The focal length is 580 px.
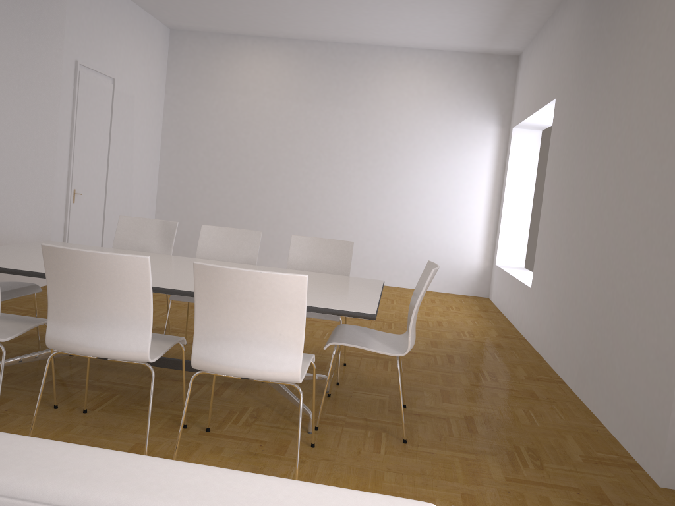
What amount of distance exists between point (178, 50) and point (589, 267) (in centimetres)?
697

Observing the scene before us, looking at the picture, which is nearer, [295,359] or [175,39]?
[295,359]

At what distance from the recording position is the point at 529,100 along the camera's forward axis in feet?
23.6

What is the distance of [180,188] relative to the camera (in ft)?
29.5

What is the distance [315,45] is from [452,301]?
13.9 feet

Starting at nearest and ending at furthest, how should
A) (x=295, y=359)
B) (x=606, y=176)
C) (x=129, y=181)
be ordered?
(x=295, y=359), (x=606, y=176), (x=129, y=181)

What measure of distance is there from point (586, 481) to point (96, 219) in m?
6.30

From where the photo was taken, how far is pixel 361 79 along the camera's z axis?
338 inches

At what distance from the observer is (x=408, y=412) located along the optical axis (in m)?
3.52

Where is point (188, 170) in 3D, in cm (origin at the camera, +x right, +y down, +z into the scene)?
(-229, -107, 897)

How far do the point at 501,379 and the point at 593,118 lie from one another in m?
2.15

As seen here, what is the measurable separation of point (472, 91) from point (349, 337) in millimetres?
6131

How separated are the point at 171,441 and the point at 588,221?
3330 mm

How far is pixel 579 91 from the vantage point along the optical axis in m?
5.06

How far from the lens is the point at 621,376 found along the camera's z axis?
347 cm

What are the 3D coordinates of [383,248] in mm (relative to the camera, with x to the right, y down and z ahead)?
(692, 109, 8706)

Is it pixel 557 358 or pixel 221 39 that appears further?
pixel 221 39

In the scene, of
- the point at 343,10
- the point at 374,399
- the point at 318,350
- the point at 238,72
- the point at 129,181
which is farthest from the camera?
the point at 238,72

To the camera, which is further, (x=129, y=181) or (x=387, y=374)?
(x=129, y=181)

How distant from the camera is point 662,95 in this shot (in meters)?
3.35

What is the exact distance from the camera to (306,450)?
2.86 metres

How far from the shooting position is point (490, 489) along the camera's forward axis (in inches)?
105

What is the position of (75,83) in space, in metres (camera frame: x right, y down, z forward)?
(-2.93, -1.76, 6.53)
